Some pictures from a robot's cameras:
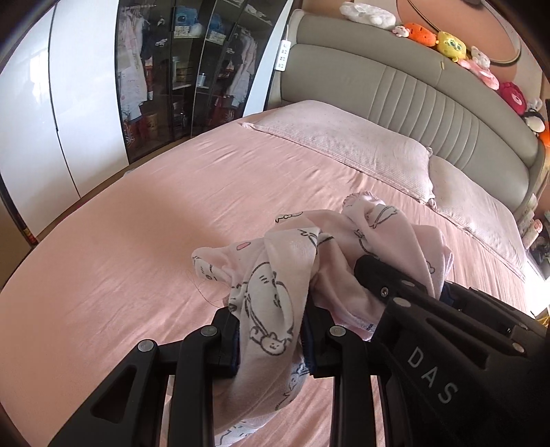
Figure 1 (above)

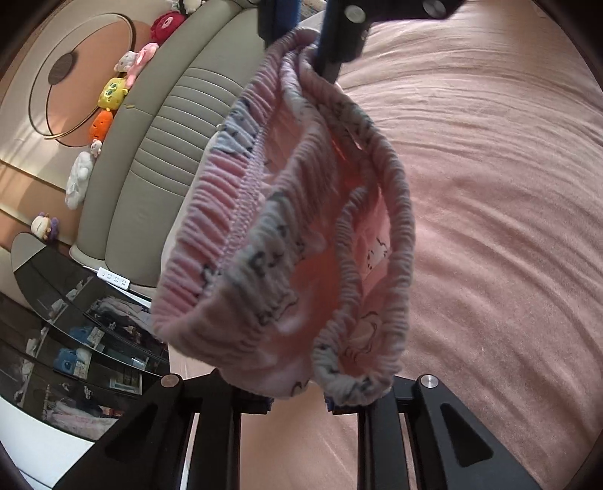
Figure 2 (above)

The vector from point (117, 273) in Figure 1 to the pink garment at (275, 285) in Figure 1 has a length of 321 millimetres.
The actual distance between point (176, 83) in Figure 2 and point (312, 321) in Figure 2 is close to 1111 millimetres.
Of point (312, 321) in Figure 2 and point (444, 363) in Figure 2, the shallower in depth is point (312, 321) in Figure 2.
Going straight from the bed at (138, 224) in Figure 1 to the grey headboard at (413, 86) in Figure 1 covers 1108 millimetres.
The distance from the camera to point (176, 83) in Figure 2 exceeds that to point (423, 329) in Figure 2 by 548 millimetres.
